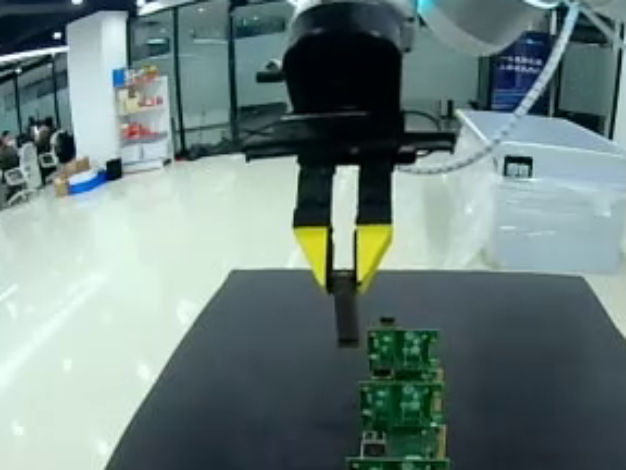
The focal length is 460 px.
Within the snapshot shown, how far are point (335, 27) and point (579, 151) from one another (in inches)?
95.77

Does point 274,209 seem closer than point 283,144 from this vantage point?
No

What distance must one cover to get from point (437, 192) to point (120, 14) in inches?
202.46

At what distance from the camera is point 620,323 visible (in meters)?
1.895

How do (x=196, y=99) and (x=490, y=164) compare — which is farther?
(x=196, y=99)

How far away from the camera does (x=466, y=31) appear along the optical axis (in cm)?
37.1

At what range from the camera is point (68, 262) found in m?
3.371

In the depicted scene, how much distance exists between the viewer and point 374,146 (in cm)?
28.2

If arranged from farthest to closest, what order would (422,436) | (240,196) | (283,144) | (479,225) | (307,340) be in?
1. (240,196)
2. (479,225)
3. (307,340)
4. (422,436)
5. (283,144)

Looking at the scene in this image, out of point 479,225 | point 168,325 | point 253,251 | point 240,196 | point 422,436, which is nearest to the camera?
point 422,436

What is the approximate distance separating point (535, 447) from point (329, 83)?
416mm

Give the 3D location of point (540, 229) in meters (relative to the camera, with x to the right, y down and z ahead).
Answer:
(1.238, -0.065, 2.318)

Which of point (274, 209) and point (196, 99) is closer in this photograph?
point (274, 209)

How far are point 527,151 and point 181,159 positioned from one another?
508.2cm

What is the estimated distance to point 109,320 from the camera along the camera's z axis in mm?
2419

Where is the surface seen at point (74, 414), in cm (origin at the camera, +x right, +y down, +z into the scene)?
(-110.4, 68.7, 172.9)

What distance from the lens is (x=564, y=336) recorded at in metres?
0.600

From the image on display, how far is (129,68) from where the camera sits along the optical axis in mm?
5888

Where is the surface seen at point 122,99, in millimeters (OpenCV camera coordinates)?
(-2684, -1939, 5761)

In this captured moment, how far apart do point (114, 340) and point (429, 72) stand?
14.205 ft

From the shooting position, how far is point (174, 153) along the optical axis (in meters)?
6.173

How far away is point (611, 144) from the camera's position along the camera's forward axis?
244.3 centimetres

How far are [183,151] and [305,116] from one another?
20.392 feet
